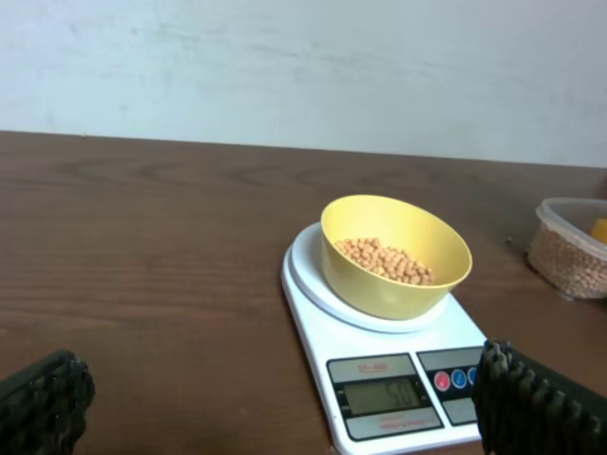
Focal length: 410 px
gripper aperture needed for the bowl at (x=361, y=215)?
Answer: 11.6 cm
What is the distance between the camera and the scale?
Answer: 28.9 cm
